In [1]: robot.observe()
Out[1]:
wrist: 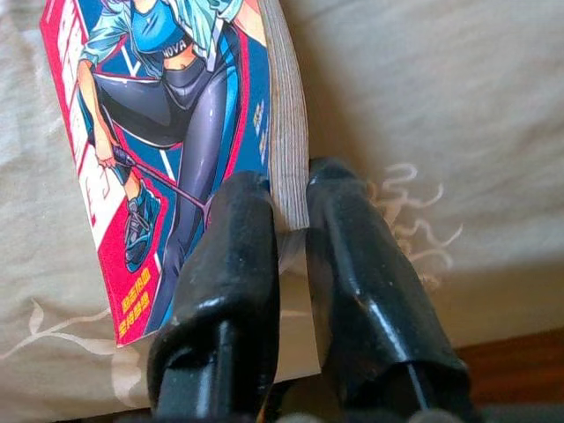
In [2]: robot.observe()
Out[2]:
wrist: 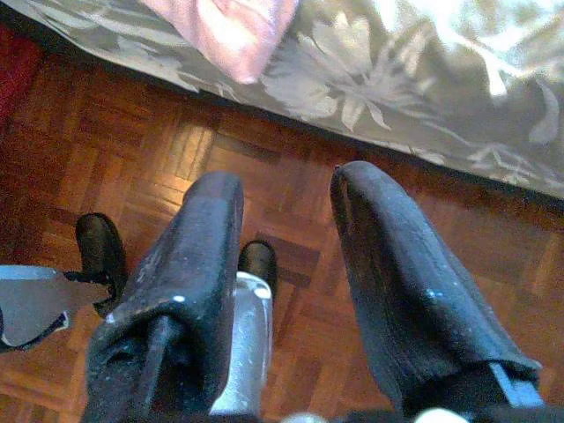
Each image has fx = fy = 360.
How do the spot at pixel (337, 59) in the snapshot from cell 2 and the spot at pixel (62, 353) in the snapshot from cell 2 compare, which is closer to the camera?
The spot at pixel (337, 59) in the snapshot from cell 2

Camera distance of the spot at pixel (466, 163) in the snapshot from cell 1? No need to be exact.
128 mm

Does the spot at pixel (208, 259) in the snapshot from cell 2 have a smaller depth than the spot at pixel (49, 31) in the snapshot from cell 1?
Yes

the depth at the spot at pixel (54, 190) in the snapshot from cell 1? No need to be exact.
197 mm

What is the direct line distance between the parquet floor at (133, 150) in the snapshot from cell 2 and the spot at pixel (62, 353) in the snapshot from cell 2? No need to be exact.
423 mm

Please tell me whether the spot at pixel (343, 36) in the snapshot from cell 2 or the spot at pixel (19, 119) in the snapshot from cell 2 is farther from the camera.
The spot at pixel (19, 119) in the snapshot from cell 2

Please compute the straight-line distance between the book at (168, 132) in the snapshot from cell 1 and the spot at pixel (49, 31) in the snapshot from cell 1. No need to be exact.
127 mm

